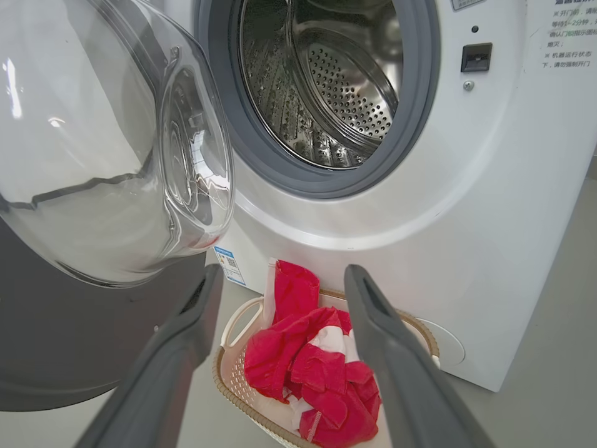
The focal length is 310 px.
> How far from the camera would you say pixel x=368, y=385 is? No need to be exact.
44 centimeters
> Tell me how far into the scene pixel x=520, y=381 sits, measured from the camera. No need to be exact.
48 centimeters
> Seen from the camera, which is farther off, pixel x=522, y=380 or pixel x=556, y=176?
Pixel x=522, y=380
